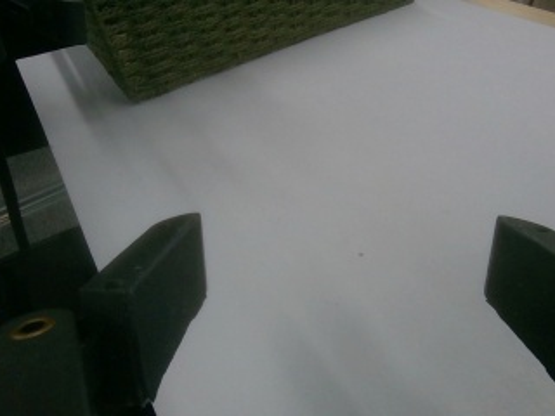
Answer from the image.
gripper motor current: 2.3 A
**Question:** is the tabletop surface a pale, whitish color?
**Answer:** yes, it's whitish

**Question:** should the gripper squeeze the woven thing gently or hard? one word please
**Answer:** gently

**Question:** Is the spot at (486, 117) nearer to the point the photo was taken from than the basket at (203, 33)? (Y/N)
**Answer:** Y

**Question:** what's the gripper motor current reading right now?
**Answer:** the gripper motor current is 2.3 A.

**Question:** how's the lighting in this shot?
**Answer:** pretty dim and grayish

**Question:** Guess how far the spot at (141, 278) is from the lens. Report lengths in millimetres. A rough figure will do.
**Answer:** 71

